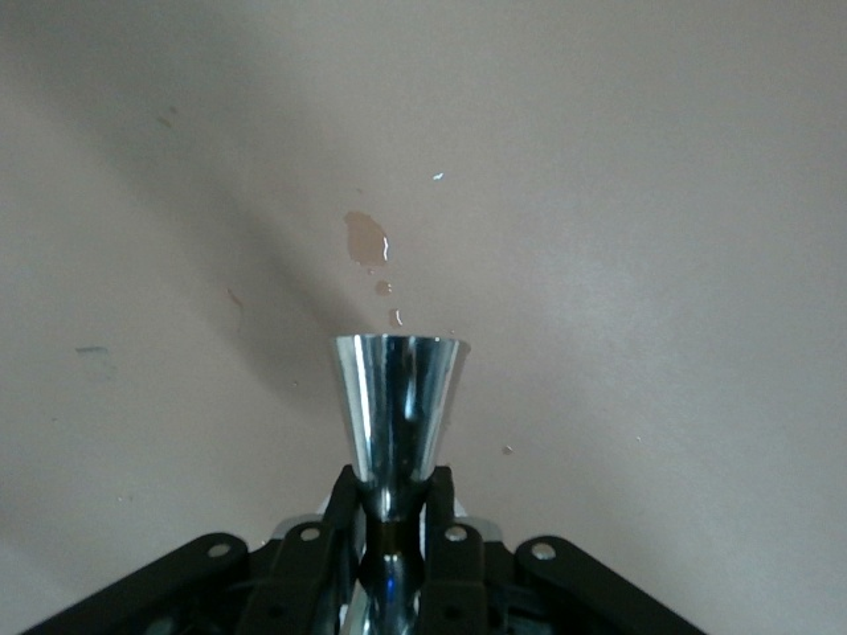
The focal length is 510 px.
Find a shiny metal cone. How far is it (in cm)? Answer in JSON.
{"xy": [399, 380], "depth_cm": 13.7}
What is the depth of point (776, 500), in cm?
38.4
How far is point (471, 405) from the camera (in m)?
0.347
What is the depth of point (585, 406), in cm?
34.9
